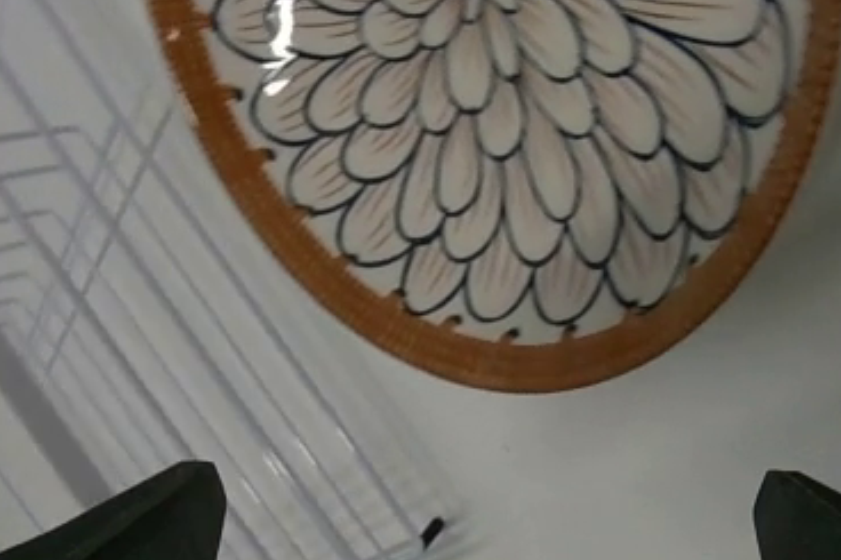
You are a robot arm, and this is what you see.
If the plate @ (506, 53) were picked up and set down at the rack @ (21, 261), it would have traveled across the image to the left.
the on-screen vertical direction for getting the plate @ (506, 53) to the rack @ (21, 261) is down
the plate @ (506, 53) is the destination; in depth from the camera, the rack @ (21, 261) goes closer
